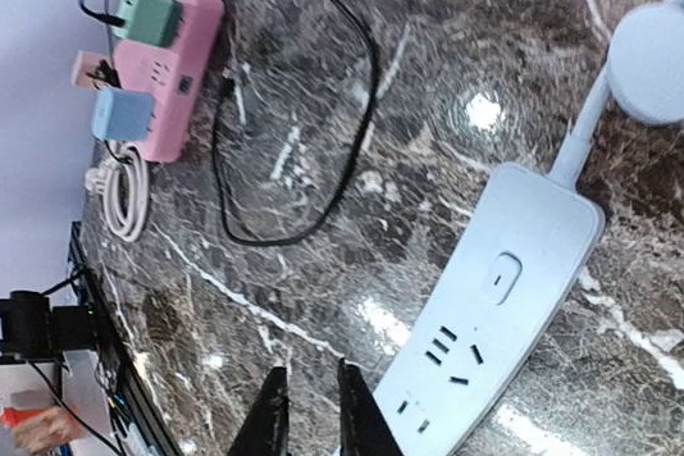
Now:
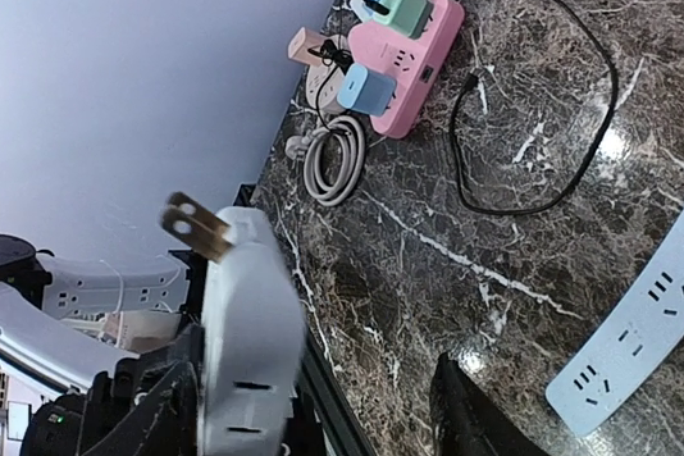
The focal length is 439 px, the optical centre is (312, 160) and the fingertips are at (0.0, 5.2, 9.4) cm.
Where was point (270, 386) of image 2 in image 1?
out of view
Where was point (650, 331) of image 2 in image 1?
[435, 403]
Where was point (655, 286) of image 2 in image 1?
[433, 345]
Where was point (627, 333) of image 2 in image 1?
[406, 405]
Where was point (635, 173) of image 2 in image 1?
[409, 180]
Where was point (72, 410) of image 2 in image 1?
out of view
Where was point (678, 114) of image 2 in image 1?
[459, 92]
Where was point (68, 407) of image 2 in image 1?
out of view
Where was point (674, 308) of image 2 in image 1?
[464, 375]
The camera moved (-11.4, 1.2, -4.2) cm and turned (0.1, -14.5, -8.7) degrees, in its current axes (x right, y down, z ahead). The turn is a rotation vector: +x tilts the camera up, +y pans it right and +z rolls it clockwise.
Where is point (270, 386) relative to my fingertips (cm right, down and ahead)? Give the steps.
Same point in image 1: out of view, so can't triangulate
Estimated depth: about 9.1 cm
Right of the camera: about -0.9 cm
Down from the camera: about 5.1 cm
Offset = (right, down, depth) - fingertips = (-0.9, 5.1, 9.1) - (0.0, 5.2, 9.4) = (-0.9, -0.1, -0.3) cm
Between the fingers? yes
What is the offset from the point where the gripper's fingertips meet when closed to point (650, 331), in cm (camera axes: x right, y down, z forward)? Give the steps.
Same point in image 1: (435, 403)
Lens distortion: too large to triangulate
Estimated depth: about 17.8 cm
Right of the camera: about 18.5 cm
Down from the camera: about 9.3 cm
Offset = (right, down, depth) - fingertips = (18.5, 9.3, 17.8) - (0.0, 5.2, 9.4) = (18.5, 4.1, 8.4) cm
Between the fingers? no
